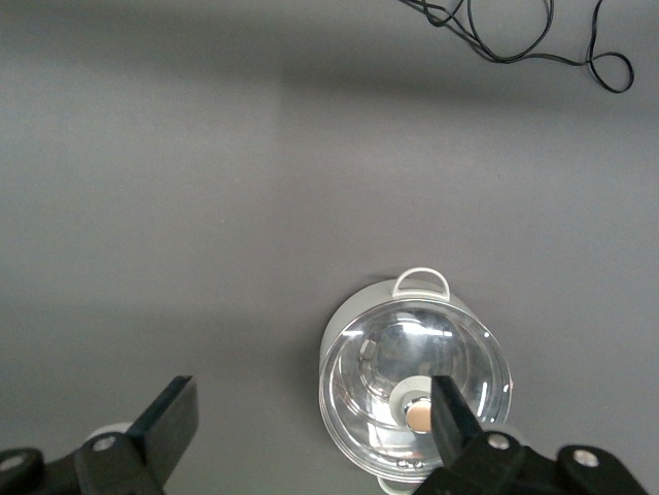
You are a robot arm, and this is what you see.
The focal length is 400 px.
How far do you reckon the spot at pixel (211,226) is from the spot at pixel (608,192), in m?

0.605 m

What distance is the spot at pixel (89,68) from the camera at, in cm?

58.9 cm

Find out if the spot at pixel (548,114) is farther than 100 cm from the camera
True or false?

False

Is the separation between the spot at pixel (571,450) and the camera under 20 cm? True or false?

True

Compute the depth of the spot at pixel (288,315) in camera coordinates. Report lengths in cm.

62.4 cm

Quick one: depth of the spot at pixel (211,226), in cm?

61.1 cm

